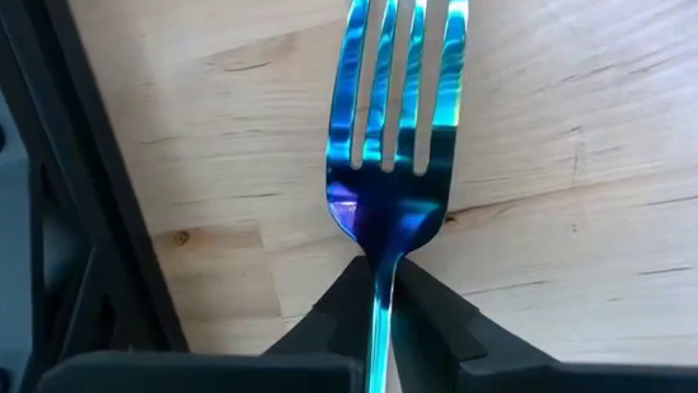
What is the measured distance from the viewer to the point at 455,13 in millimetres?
82

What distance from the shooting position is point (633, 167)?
8.7 centimetres

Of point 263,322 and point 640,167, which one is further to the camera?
point 263,322

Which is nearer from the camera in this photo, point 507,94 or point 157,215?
point 507,94

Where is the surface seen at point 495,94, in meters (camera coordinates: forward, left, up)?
(0.088, -0.031, 0.021)

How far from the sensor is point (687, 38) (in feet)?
0.257

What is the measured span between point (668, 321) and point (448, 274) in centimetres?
4.9

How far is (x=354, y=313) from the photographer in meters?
0.070

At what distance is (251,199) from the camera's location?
4.22 inches

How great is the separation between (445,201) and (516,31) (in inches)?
1.45

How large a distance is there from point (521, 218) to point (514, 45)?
0.037m

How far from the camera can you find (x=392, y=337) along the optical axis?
0.270 feet

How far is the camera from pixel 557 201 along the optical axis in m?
0.092

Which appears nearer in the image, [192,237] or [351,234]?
[351,234]

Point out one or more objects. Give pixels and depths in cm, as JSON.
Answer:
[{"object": "thin blue-teal metal fork", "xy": [388, 201], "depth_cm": 9.0}]

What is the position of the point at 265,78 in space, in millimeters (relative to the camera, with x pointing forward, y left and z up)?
(97, 20, 28)

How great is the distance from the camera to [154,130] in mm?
107
